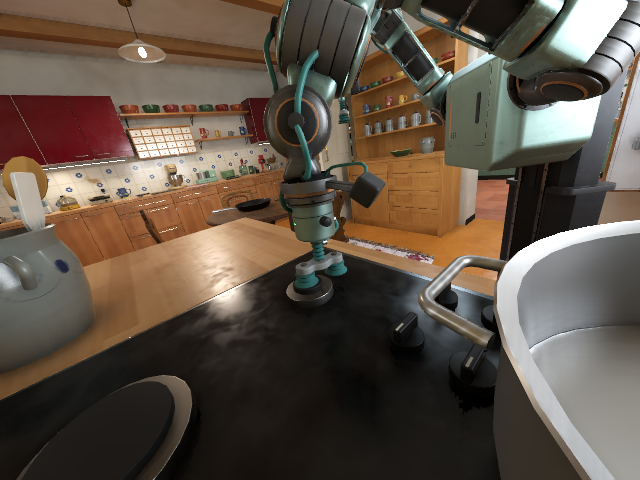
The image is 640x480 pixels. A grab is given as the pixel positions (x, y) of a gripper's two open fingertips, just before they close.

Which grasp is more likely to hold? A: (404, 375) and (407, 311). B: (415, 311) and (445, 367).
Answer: A

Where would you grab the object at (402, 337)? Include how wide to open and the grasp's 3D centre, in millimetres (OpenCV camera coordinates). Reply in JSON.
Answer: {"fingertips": [[377, 335], [438, 342]], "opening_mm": 53, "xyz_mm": [81, 92, 216]}

